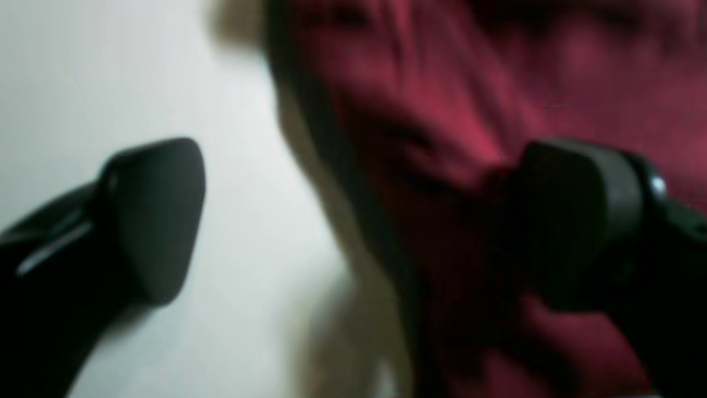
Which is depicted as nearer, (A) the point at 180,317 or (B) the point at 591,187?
(B) the point at 591,187

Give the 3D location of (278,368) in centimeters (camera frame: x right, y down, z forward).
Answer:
(-2.3, 5.2, 12.5)

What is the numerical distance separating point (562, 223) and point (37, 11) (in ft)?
0.486

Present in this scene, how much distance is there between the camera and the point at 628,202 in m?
0.064

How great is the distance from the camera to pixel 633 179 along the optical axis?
66mm

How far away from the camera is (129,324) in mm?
114

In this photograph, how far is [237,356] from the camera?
0.122 m

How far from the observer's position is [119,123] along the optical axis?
0.119 meters

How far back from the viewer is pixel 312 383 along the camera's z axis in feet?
0.418

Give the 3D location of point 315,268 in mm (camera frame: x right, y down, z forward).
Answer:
(-12, 23, 133)

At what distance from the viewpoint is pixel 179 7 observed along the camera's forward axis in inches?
5.11

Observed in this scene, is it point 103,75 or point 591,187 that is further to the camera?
point 103,75

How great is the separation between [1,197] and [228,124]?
0.202ft

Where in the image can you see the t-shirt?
(536, 68)

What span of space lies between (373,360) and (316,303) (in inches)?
1.04

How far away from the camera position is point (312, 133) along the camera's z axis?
13.8 cm
